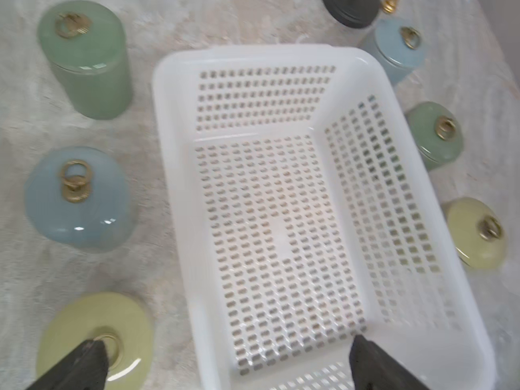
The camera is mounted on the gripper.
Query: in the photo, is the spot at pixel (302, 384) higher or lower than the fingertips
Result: lower
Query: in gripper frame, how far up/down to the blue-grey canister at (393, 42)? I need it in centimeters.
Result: up by 9.7
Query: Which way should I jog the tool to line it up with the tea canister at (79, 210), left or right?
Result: left
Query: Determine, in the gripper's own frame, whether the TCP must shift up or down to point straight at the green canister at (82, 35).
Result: up
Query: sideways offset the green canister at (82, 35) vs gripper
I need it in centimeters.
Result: left by 13.8
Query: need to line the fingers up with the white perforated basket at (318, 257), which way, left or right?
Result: right
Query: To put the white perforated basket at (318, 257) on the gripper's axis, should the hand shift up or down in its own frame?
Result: down
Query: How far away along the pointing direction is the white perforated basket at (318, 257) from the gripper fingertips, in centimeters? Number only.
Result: 20.6
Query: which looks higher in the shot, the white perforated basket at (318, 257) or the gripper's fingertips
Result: the white perforated basket at (318, 257)
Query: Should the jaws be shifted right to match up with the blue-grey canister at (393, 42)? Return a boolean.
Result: true
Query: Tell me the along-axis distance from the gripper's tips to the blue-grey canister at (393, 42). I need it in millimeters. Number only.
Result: 338
